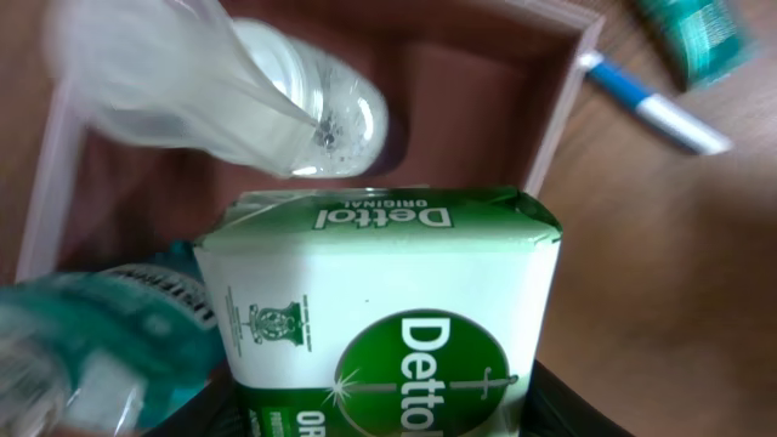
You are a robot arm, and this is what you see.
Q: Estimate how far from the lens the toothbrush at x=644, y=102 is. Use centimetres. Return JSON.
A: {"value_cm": 20.8}
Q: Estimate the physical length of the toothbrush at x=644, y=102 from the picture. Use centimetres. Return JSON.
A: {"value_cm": 8.9}
